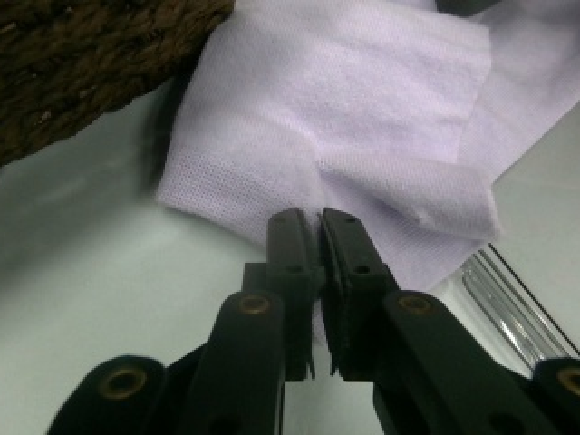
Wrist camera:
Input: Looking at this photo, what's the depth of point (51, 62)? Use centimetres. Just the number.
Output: 8.5
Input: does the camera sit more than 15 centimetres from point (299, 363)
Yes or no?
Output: no
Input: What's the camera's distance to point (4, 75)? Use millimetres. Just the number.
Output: 80
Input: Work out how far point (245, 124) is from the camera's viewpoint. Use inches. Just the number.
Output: 3.8
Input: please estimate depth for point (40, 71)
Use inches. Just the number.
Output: 3.4
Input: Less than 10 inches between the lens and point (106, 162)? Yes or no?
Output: yes
